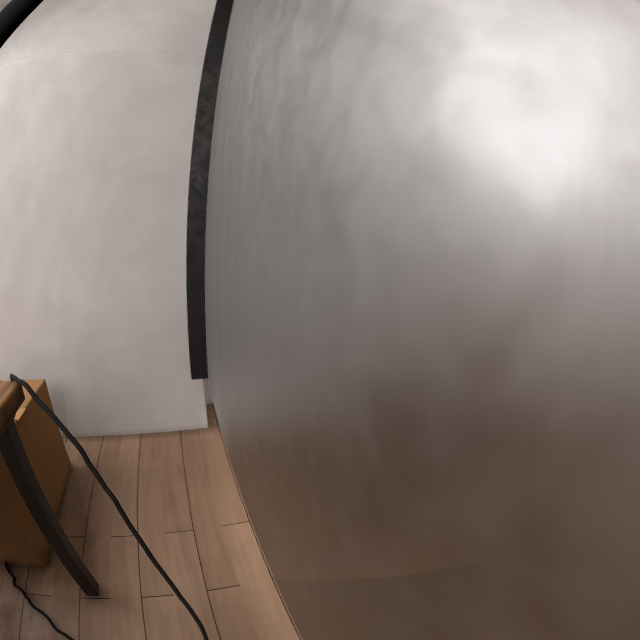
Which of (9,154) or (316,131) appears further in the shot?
(9,154)

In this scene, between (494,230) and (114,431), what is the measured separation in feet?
6.140

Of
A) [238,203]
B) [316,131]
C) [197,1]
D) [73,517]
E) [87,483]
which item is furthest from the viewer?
[197,1]

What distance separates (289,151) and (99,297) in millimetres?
1383

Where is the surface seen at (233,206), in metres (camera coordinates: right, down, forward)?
(-0.165, -0.216, 0.591)

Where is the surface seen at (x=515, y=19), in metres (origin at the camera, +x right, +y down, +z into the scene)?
(0.075, -0.115, 0.073)

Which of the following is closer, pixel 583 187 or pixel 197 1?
pixel 583 187

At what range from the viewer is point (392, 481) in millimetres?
171

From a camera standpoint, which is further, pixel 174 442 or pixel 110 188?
pixel 174 442

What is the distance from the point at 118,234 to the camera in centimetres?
124.8

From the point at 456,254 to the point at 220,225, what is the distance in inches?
28.98

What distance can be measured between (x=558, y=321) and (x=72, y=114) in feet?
5.738

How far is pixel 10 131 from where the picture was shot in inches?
33.76

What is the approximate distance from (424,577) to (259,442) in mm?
376

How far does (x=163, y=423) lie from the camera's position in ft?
5.104

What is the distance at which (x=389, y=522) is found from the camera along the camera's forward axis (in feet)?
0.566

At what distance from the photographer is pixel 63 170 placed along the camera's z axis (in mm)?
1050

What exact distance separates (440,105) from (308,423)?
0.259 metres

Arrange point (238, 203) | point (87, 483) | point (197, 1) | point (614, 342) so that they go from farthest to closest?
1. point (197, 1)
2. point (87, 483)
3. point (238, 203)
4. point (614, 342)

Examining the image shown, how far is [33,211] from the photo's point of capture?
103.4 cm

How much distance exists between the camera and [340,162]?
0.682 ft

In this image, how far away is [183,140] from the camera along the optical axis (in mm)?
1250

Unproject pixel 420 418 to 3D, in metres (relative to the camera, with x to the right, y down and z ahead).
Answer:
(0.048, 0.047, 0.150)
